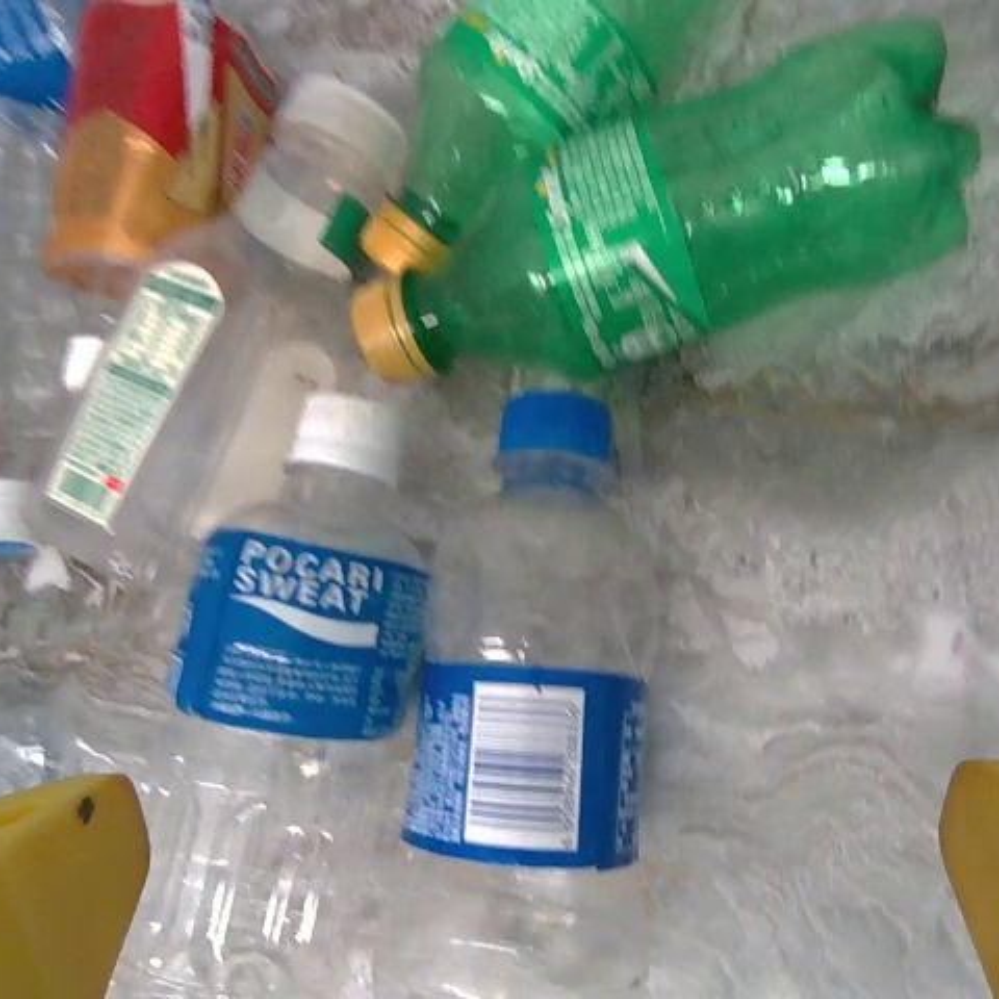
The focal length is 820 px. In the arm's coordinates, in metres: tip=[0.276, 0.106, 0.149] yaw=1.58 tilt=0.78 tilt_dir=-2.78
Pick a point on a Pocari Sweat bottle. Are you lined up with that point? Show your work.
Pocari Sweat bottle: at (298, 650)
Spot straight below the gripper: (710, 761)
Gap right in the image ≈ -0.087 m
Gap up in the image ≈ 0.029 m
Image right, in the arm's axes = (cos(yaw), sin(yaw)) = (cos(1.58), sin(1.58)) = (-0.009, 1.000)
Image up, in the arm's axes = (-sin(yaw), cos(yaw)) = (-1.000, -0.009)
Move = gap right * image right + gap up * image up = -0.087 * (-0.009, 1.000) + 0.029 * (-1.000, -0.009) = (-0.028, -0.087) m
Goal = tip + move = (0.276, 0.106) + (-0.028, -0.087) = (0.248, 0.019) m
Length of the move = sqrt((-0.028)^2 + (-0.087)^2) = 0.091 m
Lined up (within 0.02 m)? 0.091 >= 0.02, so no
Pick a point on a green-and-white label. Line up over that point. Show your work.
Green-and-white label: at (173, 311)
Spot straight below the gripper: (710, 761)
Gap right in the image ≈ -0.130 m
Gap up in the image ≈ 0.125 m
Image right, in the arm's axes = (cos(yaw), sin(yaw)) = (cos(1.58), sin(1.58)) = (-0.009, 1.000)
Image up, in the arm's axes = (-sin(yaw), cos(yaw)) = (-1.000, -0.009)
Move = gap right * image right + gap up * image up = -0.130 * (-0.009, 1.000) + 0.125 * (-1.000, -0.009) = (-0.124, -0.131) m
Goal = tip + move = (0.276, 0.106) + (-0.124, -0.131) = (0.152, -0.025) m
Length of the move = sqrt((-0.124)^2 + (-0.131)^2) = 0.180 m
Lined up before the move (within 0.02 m)? 0.180 >= 0.02, so no
